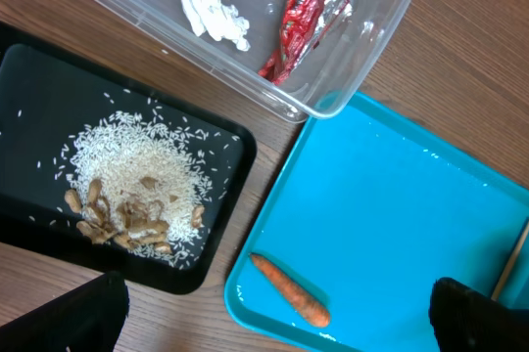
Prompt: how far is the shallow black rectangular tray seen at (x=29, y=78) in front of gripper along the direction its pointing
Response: 9.9 inches.

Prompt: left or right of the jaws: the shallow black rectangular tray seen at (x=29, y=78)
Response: Left.

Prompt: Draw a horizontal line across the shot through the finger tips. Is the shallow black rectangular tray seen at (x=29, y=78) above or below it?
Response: Above.

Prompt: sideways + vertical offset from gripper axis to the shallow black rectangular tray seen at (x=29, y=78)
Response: Left by 9.7 inches; up by 0.9 inches.

